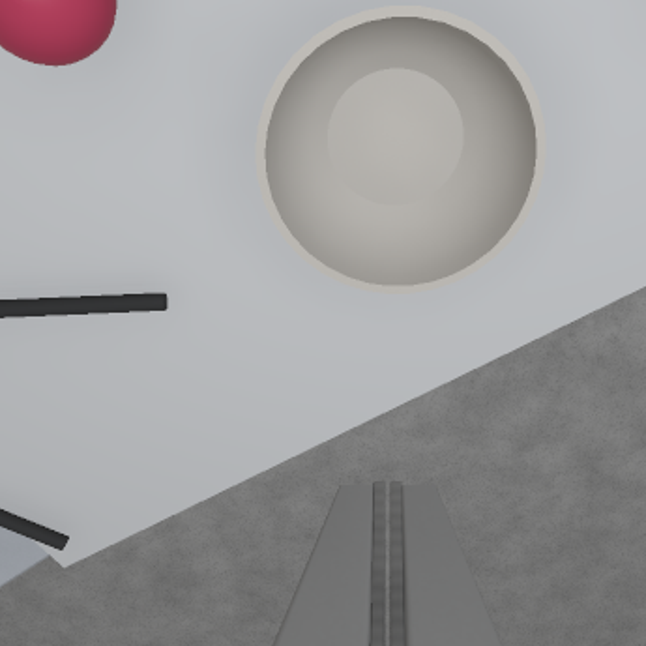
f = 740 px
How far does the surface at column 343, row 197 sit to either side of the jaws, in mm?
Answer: 16 mm to the left
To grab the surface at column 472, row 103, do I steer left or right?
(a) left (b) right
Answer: b
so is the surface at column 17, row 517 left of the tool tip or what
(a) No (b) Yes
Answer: b
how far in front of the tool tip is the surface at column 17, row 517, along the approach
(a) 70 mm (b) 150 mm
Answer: b
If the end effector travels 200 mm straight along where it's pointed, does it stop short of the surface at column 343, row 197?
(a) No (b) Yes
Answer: a
